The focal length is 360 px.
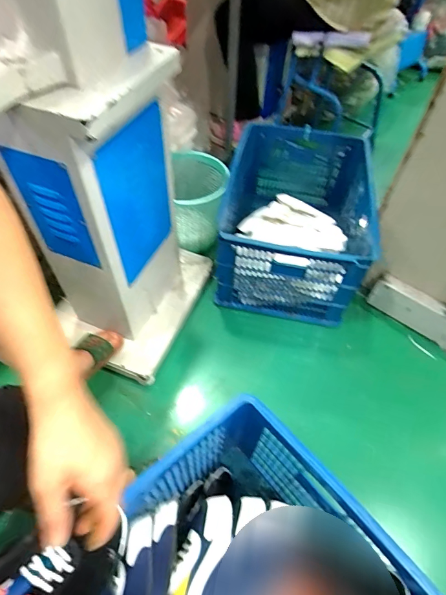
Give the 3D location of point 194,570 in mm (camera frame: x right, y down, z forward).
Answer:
(-44, 421, 555)

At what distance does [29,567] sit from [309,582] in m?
0.551

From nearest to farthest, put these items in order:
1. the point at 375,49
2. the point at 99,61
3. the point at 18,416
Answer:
the point at 18,416, the point at 99,61, the point at 375,49

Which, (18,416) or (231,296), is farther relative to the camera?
(231,296)

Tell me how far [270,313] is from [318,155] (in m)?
0.645

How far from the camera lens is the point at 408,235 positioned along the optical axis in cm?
105.8

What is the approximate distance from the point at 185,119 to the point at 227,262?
2.006 feet

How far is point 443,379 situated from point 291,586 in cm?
64.4

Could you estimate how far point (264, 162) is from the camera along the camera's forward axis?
4.764 ft

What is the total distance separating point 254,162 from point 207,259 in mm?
556

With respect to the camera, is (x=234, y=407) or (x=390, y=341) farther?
(x=390, y=341)

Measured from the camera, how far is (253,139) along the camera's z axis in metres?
1.422

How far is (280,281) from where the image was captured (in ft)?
3.296

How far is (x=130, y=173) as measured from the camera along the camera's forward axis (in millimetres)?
716

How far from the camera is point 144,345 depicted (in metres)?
0.981

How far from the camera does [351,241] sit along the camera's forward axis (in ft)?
3.583

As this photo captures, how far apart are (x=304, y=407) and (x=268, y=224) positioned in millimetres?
551

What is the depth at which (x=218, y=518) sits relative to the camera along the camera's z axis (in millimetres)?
613

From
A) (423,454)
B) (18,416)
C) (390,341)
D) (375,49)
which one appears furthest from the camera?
(375,49)

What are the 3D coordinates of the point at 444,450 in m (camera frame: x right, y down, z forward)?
(0.557, 0.384, 0.903)

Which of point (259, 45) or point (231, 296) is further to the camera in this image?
point (259, 45)

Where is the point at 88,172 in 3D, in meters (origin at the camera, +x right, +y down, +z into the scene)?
(-0.217, -0.202, 0.579)

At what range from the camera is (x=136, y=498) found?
1.981 ft
